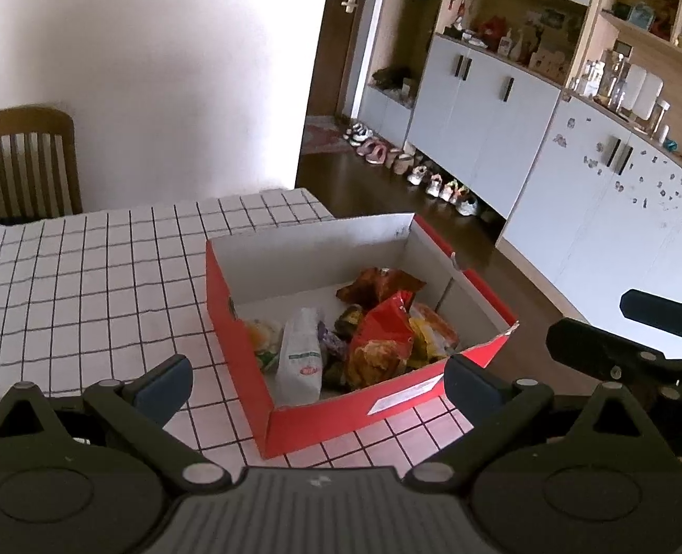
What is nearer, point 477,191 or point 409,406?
point 409,406

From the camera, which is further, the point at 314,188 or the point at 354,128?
the point at 354,128

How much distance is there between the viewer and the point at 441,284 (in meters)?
0.49

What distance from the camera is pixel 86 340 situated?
383 mm

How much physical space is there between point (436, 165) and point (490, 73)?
2.586ft

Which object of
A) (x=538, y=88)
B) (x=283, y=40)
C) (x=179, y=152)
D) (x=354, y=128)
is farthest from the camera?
(x=354, y=128)

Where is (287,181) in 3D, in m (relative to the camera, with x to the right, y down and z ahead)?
(-0.207, -0.367, 1.475)

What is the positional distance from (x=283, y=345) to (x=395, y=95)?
2.67 meters

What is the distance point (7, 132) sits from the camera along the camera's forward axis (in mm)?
765

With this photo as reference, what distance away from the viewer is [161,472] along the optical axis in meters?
0.06

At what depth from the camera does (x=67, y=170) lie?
0.88 metres

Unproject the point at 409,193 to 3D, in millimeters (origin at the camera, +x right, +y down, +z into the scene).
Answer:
(436, -528, 2437)

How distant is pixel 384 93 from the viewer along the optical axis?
2.69m

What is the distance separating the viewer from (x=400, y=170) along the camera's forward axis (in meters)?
2.56

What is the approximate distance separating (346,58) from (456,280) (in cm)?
293.4

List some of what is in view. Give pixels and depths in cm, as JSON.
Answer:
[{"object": "orange-brown bag", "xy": [378, 285], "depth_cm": 47.2}, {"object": "red cardboard box", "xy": [239, 334], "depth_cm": 32.6}, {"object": "wooden chair", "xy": [20, 162], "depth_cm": 85.1}, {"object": "red bag", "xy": [383, 329], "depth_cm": 38.6}, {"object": "white packet", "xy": [302, 361], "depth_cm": 37.4}, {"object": "checked tablecloth", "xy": [62, 282], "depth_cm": 43.0}]

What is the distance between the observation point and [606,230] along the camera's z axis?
1511 millimetres

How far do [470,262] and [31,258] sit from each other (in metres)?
1.93
